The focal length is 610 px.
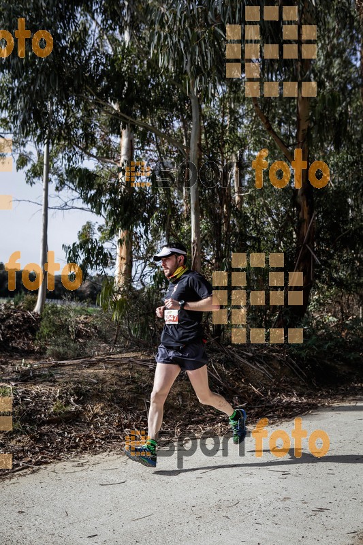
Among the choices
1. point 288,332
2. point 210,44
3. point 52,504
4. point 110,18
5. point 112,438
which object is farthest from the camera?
point 110,18

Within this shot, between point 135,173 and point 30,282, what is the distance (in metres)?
10.3

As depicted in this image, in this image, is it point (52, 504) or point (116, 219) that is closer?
point (52, 504)

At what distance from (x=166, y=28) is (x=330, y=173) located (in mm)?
7551

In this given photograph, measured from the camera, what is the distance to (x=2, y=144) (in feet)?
65.6

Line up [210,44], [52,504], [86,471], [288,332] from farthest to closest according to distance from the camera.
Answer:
[288,332], [210,44], [86,471], [52,504]

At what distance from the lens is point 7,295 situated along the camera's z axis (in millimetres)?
25109

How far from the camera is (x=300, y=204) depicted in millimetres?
12203

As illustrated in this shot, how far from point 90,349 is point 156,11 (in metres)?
6.10

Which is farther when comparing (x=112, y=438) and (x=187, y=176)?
(x=187, y=176)

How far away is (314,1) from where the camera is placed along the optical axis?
9992mm

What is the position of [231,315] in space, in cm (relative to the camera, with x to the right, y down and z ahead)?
(95, 81, 1151)

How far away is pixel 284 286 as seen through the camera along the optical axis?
12.1 meters

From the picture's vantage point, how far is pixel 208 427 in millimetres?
7152

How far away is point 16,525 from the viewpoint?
4082 millimetres

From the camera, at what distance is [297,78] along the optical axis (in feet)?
39.7

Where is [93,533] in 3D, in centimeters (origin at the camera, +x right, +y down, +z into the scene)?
(-57, 168, 395)

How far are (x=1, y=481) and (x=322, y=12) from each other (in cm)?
1158

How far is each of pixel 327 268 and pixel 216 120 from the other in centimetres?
398

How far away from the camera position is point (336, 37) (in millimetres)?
15570

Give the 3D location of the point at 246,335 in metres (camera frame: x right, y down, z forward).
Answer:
(1.18, 1.14, 11.09)

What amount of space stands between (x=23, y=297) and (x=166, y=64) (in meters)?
11.5

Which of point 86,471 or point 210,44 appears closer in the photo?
point 86,471
